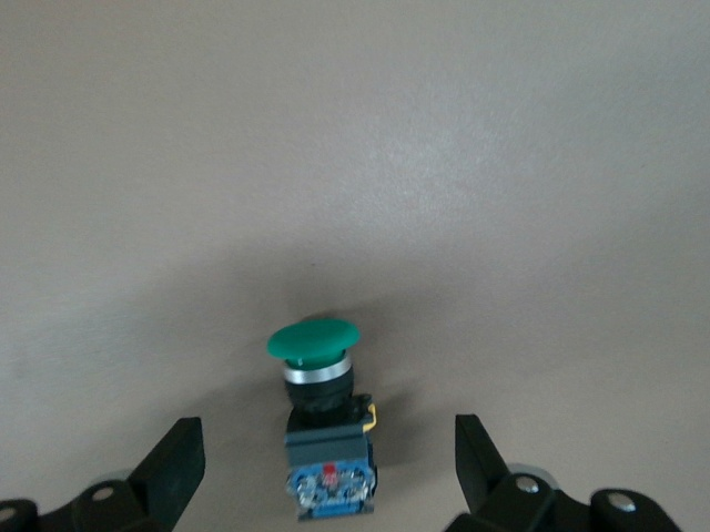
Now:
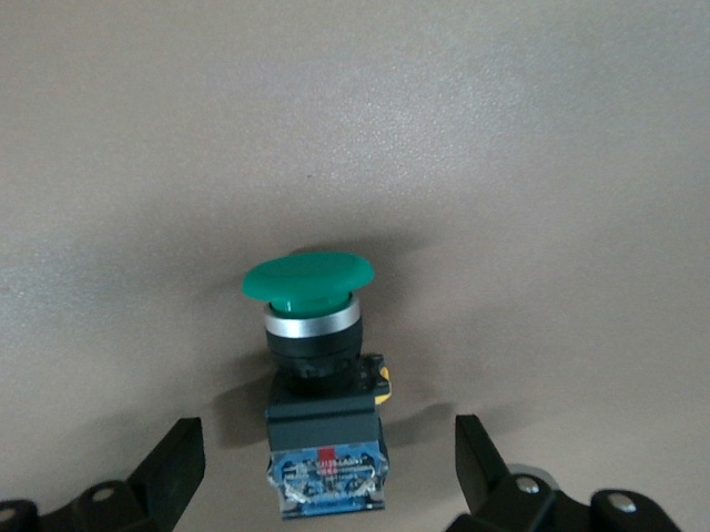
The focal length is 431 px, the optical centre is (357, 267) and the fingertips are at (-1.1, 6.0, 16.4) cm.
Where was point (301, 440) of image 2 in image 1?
[310, 459]
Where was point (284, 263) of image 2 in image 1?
[297, 329]
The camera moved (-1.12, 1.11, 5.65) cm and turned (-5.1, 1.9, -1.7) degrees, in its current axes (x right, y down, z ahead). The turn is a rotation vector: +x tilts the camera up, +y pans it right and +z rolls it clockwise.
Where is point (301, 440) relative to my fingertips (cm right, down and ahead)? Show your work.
Match in image 1: (310, 459)
Lens distortion: small
With the camera's turn undone = (310, 459) rotated by (5.1, -1.9, 1.7) degrees = (292, 414)
Shift in y = 414 - 440 = -26 px
Pixels from centre = 414 - 267 = 147 px
Depth = (focal length * move down - pixels from centre * move ahead) / shift = (431 * 1.11 - 147 * 5.65) / (-26) = (478.41 - 830.55) / (-26) = -352.14 / (-26) = 13.5 cm
Right of the camera = (x - centre x) * depth / focal length = (301 - 357) * 13.5 / 431 = -1.8 cm
Down from the camera = (y - centre y) * depth / focal length = (440 - 267) * 13.5 / 431 = 5.4 cm
Offset = (right, down, depth) - fingertips = (-1.8, 5.4, 13.5) - (-1.1, 6.0, 16.4) = (-0.7, -0.6, -2.9) cm
Would the fingertips close on that exact spot? maybe
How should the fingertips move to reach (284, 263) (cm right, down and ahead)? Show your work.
Match in image 1: (297, 329)
Lens distortion: small
With the camera's turn undone = (297, 329) rotated by (5.1, -1.9, 1.7) degrees = (282, 288)
Shift in y = 288 - 263 = 25 px
Pixels from centre = 288 - 267 = 21 px
Depth = (focal length * move down - pixels from centre * move ahead) / shift = (431 * 1.11 - 21 * 5.65) / 25 = (478.41 - 118.65) / 25 = 359.76 / 25 = 14.4 cm
Right of the camera = (x - centre x) * depth / focal length = (284 - 357) * 14.4 / 431 = -2.4 cm
Down from the camera = (y - centre y) * depth / focal length = (263 - 267) * 14.4 / 431 = -0.1 cm
Offset = (right, down, depth) - fingertips = (-2.4, -0.1, 14.4) - (-1.1, 6.0, 16.4) = (-1.3, -6.1, -2.0) cm
Would the fingertips close on that exact spot? no
